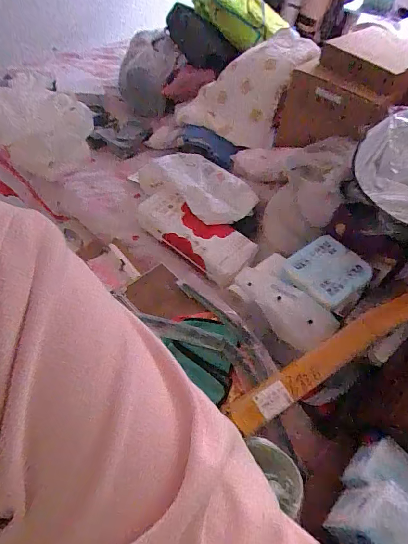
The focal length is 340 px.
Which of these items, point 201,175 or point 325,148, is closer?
point 325,148

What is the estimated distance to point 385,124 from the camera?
40.74 inches

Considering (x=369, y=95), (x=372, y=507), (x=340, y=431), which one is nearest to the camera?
(x=372, y=507)

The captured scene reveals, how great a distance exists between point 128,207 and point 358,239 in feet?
2.756

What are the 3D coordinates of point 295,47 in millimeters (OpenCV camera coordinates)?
(354, -871, 1327)

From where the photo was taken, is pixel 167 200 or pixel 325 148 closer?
pixel 325 148

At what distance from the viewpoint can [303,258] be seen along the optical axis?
1.022m

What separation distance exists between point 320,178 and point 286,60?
0.631 metres

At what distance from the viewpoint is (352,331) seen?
86.0cm

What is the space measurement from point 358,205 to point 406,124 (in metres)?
0.276

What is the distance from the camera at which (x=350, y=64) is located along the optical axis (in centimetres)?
109.0

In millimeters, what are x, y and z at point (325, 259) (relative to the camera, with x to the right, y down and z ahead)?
(363, -38, 1019)

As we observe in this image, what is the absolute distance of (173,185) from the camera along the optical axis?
1.261 metres

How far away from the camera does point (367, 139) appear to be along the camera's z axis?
3.518ft

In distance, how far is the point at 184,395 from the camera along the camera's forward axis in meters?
0.181

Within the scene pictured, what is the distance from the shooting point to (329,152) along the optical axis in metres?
1.080

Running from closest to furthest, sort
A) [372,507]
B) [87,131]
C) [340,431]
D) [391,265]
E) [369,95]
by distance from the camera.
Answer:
[372,507]
[340,431]
[391,265]
[369,95]
[87,131]

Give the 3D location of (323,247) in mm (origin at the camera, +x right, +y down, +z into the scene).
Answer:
(361, -74, 1037)

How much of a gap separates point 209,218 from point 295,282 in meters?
0.434

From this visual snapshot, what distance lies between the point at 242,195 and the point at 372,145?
448 millimetres

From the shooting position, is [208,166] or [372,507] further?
[208,166]

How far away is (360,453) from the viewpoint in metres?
0.722

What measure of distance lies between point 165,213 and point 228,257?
0.294m
